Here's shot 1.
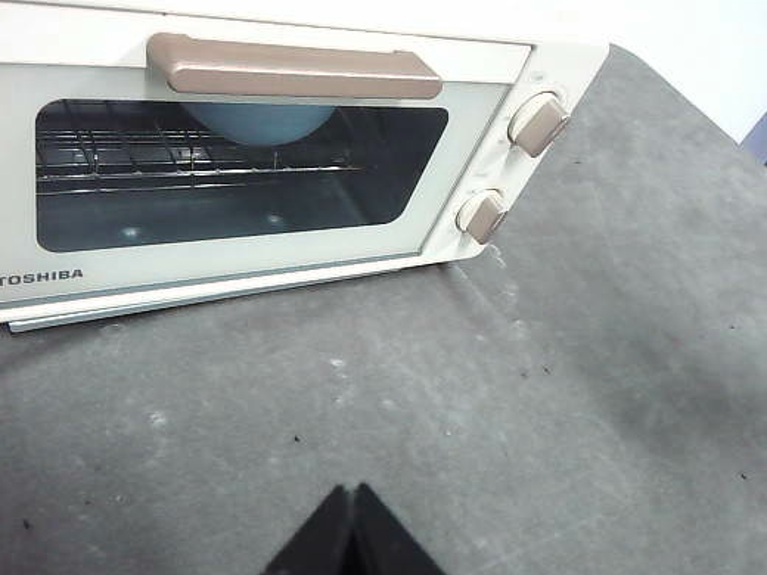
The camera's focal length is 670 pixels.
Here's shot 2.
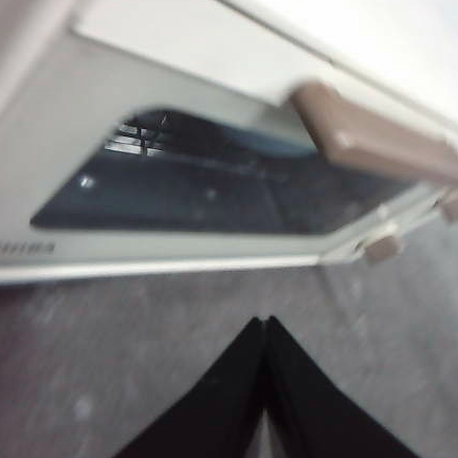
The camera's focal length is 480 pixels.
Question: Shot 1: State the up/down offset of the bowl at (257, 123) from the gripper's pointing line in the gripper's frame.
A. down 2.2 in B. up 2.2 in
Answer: B. up 2.2 in

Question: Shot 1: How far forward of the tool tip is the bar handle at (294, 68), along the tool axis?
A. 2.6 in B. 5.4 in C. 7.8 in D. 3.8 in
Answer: C. 7.8 in

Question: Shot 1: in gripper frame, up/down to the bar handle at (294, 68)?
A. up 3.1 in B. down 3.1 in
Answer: A. up 3.1 in

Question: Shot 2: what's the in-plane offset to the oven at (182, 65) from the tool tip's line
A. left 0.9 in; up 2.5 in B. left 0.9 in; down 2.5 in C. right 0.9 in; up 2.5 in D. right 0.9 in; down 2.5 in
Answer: A. left 0.9 in; up 2.5 in

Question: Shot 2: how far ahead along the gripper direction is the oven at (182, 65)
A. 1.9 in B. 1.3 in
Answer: B. 1.3 in

